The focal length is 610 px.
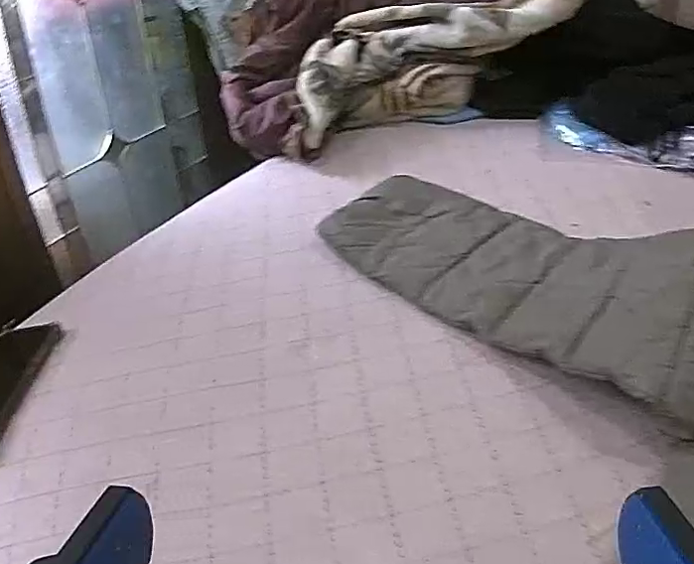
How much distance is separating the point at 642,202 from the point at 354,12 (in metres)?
0.566

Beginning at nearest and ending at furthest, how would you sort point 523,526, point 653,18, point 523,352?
point 523,526 < point 523,352 < point 653,18

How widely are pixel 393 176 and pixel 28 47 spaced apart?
1.920 ft

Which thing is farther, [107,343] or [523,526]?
[107,343]

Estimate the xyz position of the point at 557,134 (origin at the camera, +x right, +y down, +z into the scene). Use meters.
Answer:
(0.259, -0.187, 0.715)

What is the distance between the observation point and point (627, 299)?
383 millimetres

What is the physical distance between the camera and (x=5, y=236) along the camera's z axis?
0.819 meters

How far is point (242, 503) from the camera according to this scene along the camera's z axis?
1.098 feet

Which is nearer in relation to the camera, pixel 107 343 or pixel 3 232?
pixel 107 343

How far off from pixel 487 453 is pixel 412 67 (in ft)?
1.836

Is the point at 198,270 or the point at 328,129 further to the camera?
the point at 328,129

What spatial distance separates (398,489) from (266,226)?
1.177 feet

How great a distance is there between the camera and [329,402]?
1.315 ft

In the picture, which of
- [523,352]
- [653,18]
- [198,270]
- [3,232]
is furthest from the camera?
[3,232]

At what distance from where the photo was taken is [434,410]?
38.5cm

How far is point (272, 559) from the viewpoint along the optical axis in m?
0.301

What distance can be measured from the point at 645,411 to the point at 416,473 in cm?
16.1

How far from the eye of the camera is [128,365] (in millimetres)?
457

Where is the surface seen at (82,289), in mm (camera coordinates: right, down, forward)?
(-262, 4, 567)

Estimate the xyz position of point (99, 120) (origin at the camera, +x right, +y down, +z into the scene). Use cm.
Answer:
(-40.5, -26.7, 92.0)

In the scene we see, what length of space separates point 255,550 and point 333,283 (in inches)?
10.44

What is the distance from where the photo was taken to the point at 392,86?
29.94 inches

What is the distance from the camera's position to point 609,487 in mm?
317
